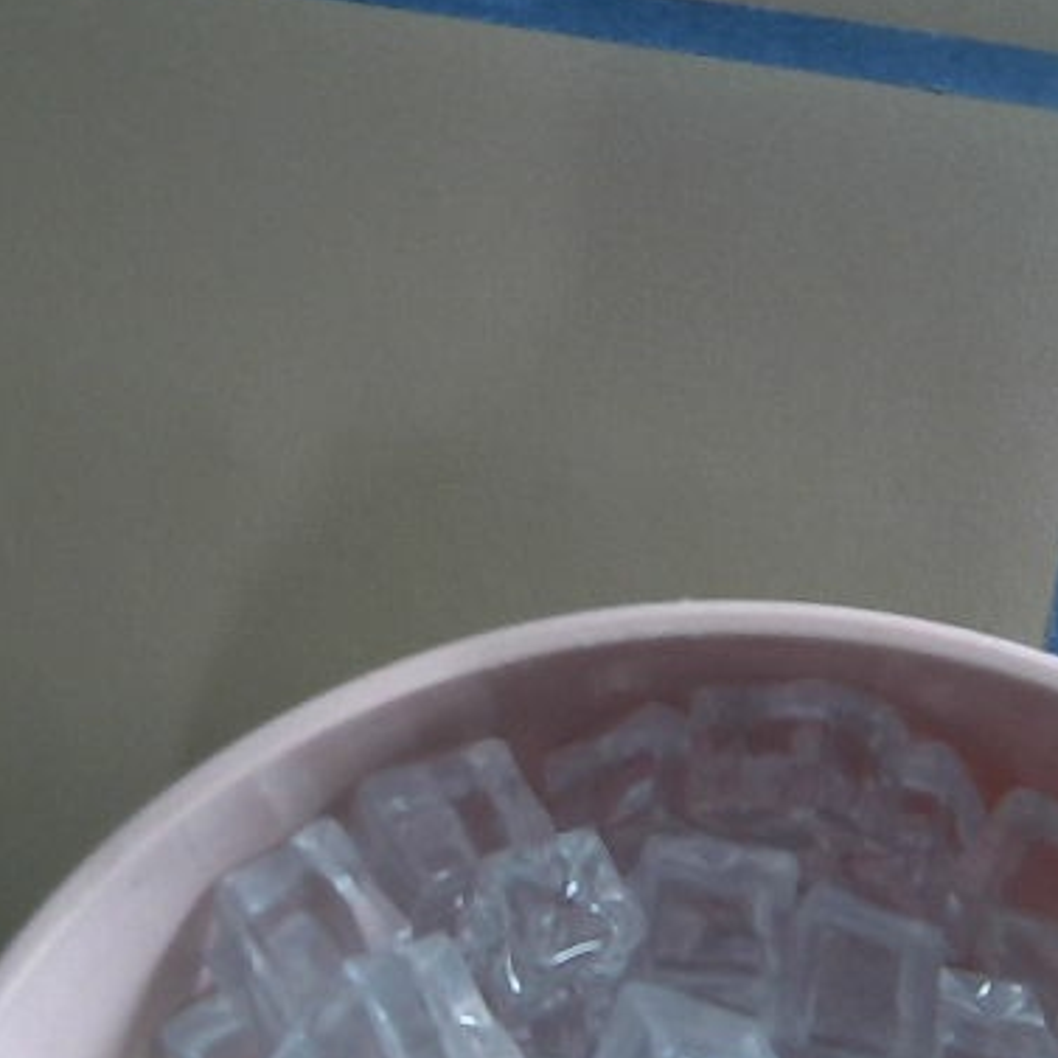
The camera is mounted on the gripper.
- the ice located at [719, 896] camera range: 18.3 cm
